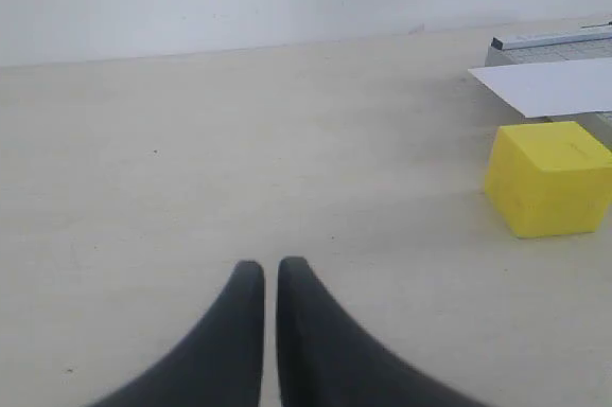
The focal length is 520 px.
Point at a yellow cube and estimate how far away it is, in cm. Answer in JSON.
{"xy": [549, 174], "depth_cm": 34.3}
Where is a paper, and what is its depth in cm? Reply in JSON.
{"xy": [565, 88], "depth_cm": 49.5}
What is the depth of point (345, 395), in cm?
6.2
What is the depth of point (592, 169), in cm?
34.3
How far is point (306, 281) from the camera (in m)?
0.102
